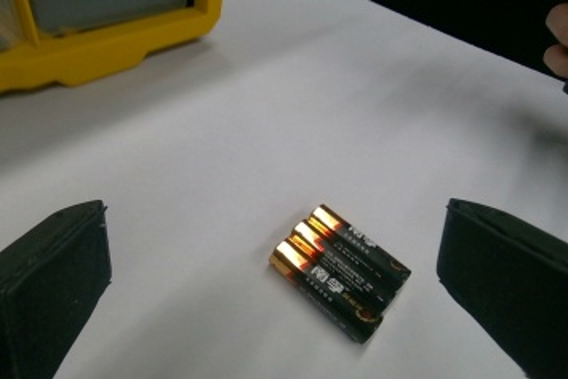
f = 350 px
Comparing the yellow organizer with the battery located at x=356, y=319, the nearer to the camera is the battery.
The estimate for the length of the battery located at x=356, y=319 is 4.8 centimeters.
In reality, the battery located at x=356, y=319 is 1.2 centimeters wide.
